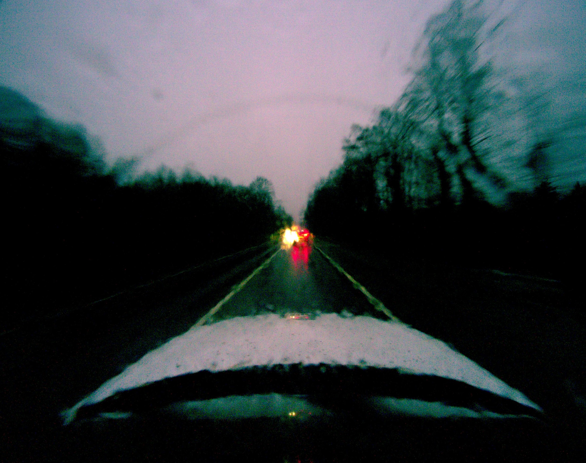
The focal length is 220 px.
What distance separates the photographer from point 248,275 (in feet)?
24.6

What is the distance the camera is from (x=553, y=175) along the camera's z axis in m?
14.0

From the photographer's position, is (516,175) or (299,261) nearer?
(516,175)

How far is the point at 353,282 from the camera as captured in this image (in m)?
6.62

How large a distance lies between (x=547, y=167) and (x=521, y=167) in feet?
8.77

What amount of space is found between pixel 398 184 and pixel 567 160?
1158 cm

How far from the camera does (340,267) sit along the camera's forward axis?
9.15 meters

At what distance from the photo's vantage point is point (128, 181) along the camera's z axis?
2213 centimetres

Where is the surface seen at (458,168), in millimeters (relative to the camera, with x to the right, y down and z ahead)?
(10066, -3826, 13696)

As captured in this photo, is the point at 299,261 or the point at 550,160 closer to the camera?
the point at 550,160

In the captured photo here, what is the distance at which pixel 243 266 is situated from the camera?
10011 mm

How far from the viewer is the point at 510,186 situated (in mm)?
12301

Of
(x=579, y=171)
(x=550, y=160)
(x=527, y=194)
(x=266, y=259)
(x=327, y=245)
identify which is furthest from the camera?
(x=327, y=245)

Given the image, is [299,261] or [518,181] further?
[299,261]

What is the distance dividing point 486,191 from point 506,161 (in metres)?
3.27

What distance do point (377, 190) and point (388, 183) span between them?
4.66 metres

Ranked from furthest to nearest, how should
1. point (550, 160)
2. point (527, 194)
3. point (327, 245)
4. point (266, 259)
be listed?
point (327, 245), point (550, 160), point (527, 194), point (266, 259)

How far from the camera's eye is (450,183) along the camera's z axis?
15044 mm

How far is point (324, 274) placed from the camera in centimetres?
766

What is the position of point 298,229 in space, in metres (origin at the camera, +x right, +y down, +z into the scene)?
(0.21, -0.06, 23.98)

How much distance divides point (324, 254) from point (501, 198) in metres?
10.9

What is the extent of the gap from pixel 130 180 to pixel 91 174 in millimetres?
7179

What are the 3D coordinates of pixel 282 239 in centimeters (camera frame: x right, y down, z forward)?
(-166, 105, 2400)
